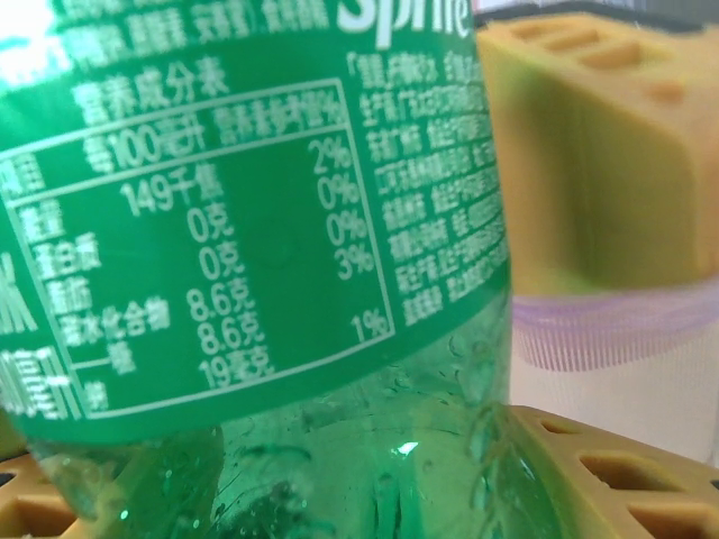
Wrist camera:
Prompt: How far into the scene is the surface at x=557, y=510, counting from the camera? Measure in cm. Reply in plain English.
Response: The surface at x=557, y=510 appears at a camera distance of 6.2 centimetres.

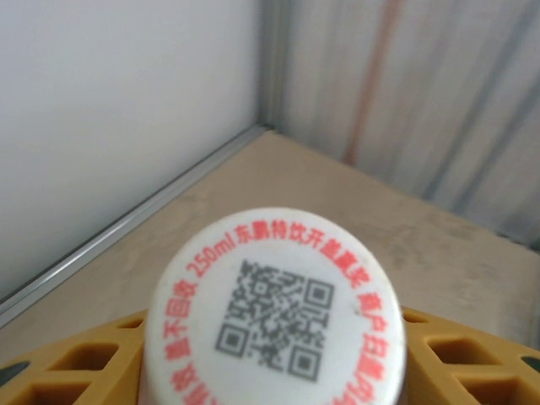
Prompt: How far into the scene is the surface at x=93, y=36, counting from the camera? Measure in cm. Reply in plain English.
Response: The surface at x=93, y=36 appears at a camera distance of 52.6 centimetres.

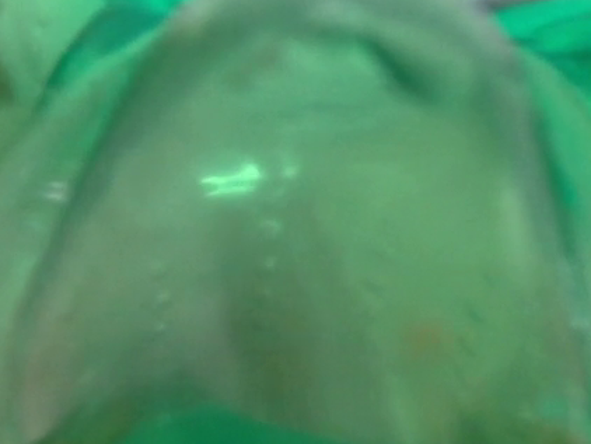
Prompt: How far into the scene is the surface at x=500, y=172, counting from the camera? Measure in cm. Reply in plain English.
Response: The surface at x=500, y=172 appears at a camera distance of 18.4 centimetres.

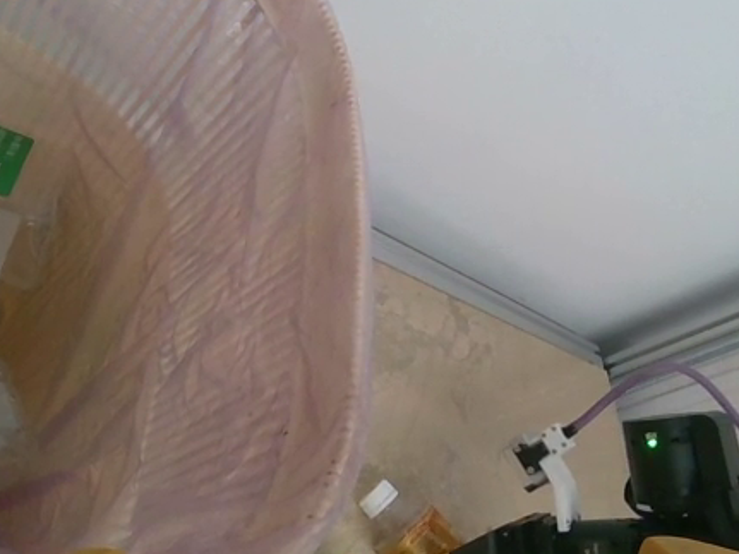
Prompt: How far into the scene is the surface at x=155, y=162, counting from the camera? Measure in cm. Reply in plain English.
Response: The surface at x=155, y=162 appears at a camera distance of 27.6 centimetres.

